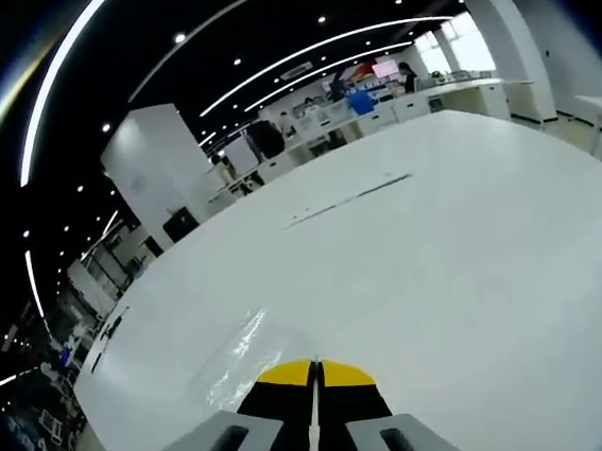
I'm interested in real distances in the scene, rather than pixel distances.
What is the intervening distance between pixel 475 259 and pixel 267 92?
6.22 m

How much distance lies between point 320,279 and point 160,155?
109.00 inches

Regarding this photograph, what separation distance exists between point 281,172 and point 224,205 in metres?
1.02

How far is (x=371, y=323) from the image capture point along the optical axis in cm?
19.8

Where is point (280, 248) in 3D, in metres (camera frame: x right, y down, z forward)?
(-0.039, 0.045, 0.436)

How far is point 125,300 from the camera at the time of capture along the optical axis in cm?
100.5

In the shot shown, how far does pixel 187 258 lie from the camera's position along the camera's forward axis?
810 mm

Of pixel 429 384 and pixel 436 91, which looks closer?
pixel 429 384

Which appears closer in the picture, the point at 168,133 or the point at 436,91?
the point at 436,91

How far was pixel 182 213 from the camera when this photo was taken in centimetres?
240.3

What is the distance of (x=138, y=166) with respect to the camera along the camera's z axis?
2244 mm

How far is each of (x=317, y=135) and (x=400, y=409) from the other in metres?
2.32

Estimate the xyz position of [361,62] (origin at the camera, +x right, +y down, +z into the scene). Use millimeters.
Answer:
(1508, -4485, 4735)

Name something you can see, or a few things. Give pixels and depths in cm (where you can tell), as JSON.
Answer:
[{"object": "tabletop", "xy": [450, 245], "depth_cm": 22.0}, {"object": "crinkled clear film", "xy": [234, 357]}]

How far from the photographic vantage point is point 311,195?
1.963ft

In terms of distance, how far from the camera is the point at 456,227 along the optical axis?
23.7cm

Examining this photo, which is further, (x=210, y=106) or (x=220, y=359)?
(x=210, y=106)

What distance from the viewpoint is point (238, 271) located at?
0.45 m
